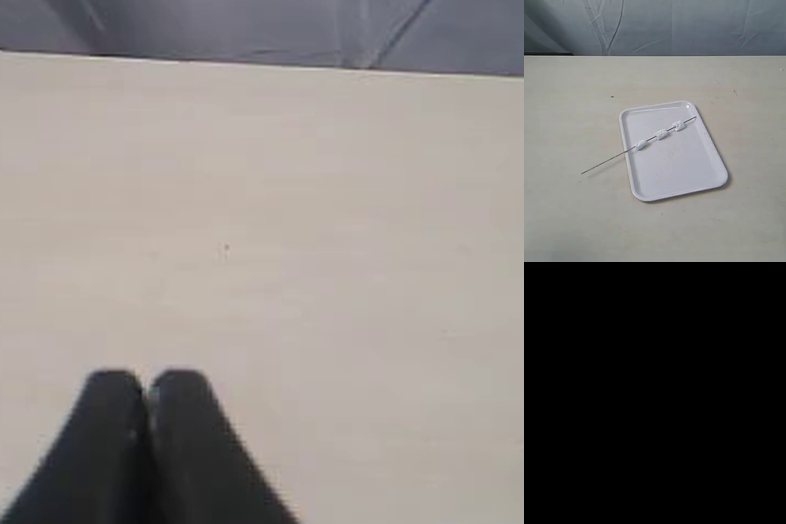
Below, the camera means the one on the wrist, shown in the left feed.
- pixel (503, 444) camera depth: 41 centimeters
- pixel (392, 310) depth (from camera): 48 centimeters
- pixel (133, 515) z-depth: 9 centimeters
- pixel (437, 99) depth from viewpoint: 66 centimeters
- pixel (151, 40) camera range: 86 centimeters
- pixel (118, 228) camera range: 51 centimeters
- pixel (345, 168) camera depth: 58 centimeters
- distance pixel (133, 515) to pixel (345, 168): 50 centimeters
